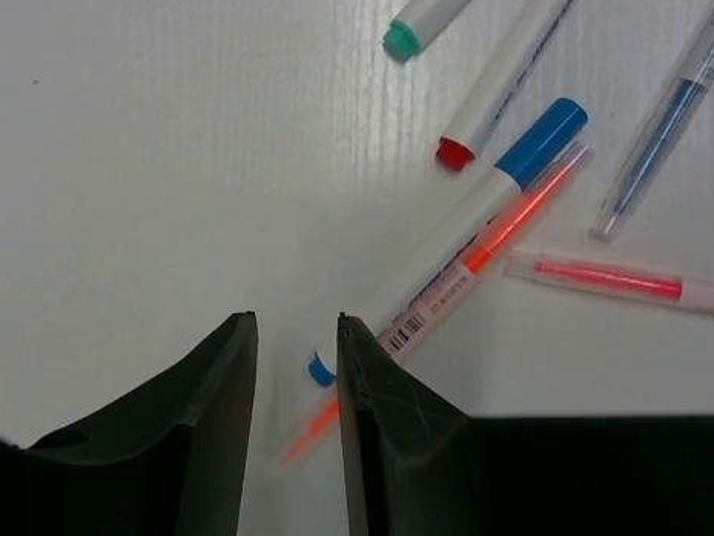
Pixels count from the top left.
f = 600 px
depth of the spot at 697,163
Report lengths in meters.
0.195 meters
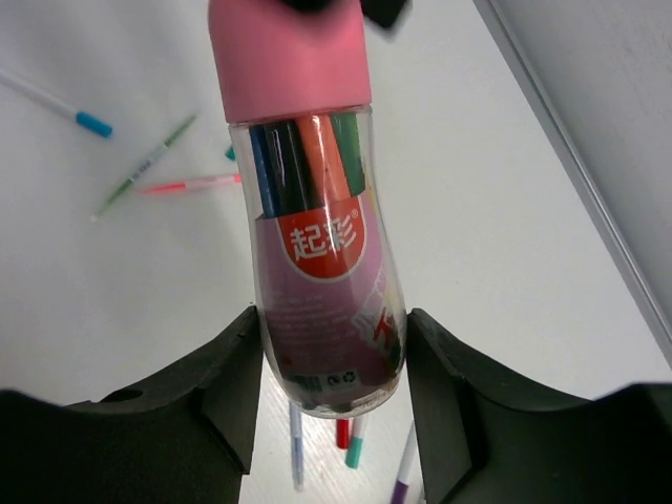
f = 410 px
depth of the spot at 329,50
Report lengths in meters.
0.108 meters
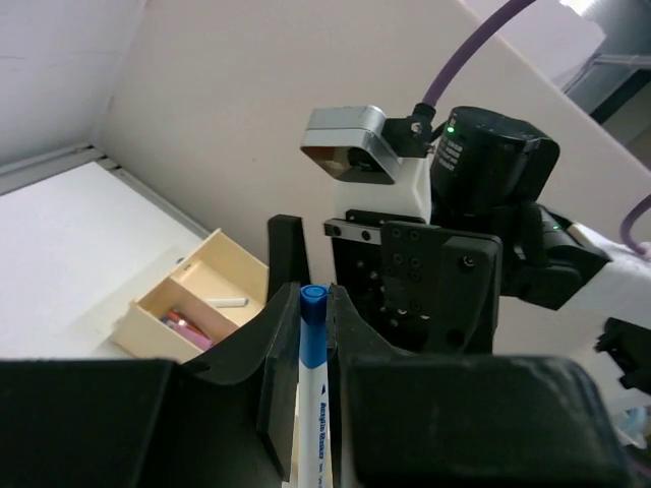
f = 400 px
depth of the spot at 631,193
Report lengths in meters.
0.655 meters
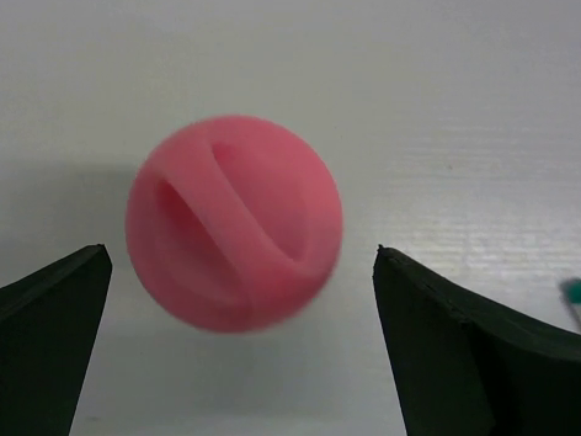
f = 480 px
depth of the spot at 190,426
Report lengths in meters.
0.205 meters
